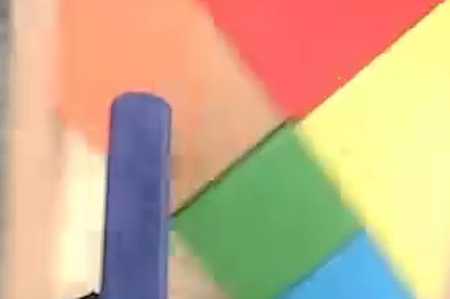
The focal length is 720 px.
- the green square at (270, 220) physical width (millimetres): 36
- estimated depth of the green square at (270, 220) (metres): 0.170
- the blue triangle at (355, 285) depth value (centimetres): 18.5
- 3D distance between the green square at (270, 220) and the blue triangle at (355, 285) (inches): 1.3
